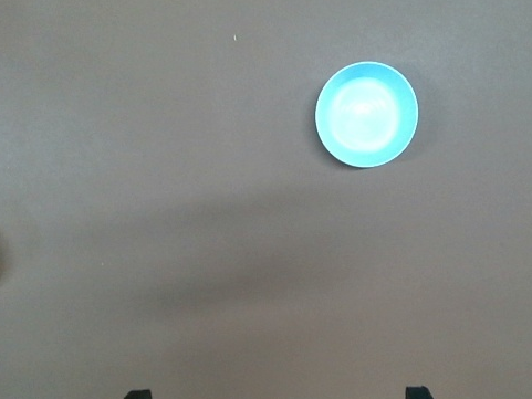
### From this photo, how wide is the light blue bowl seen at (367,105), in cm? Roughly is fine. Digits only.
12

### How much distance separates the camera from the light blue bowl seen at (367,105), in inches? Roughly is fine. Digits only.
21

